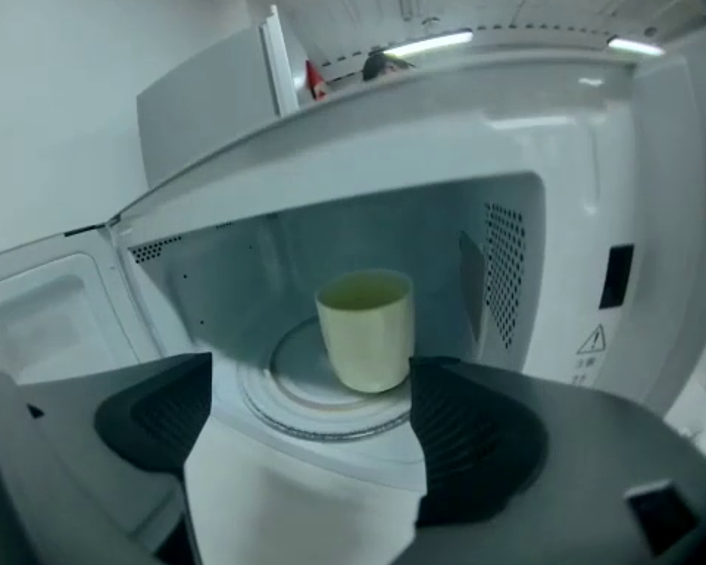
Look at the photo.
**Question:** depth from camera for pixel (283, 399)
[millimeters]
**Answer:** 208 mm.

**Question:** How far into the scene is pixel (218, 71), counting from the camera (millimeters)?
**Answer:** 349 mm.

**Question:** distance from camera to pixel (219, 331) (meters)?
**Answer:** 0.257 m.

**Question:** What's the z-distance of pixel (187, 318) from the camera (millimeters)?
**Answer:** 209 mm.

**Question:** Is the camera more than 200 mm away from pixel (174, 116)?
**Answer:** Yes.

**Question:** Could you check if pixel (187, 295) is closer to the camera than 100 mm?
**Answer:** No.

